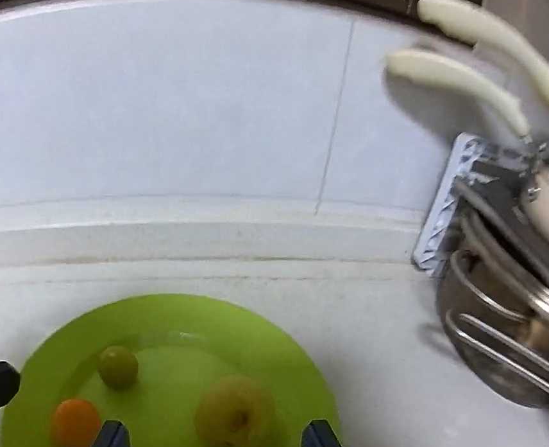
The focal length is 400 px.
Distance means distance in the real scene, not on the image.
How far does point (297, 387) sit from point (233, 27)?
0.277 metres

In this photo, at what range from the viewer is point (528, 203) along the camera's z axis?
29.3cm

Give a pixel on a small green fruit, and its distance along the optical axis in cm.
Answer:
(118, 367), 23.2 cm

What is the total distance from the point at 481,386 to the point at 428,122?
0.250 m

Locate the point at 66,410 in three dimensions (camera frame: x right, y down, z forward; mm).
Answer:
(-122, 105, 189)

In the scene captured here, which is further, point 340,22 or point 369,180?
point 369,180

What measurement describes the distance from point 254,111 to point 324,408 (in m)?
0.243

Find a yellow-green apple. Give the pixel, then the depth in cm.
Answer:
(235, 414), 19.3 cm

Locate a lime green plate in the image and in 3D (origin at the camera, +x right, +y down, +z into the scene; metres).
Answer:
[287, 387], at (0.010, 0.111, 0.254)

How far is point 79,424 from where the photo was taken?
0.185 m

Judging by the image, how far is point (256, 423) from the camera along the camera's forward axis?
0.635 feet

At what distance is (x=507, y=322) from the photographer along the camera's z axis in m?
0.269

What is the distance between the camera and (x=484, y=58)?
0.363 m

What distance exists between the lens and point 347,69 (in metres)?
0.328

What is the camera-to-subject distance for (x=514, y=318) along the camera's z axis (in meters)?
0.258

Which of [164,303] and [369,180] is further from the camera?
[369,180]

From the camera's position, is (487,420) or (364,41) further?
(364,41)

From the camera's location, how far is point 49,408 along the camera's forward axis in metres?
0.205

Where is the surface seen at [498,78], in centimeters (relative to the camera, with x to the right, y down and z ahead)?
(23.6, -16.6, 35.0)

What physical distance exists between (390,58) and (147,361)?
12.26 inches
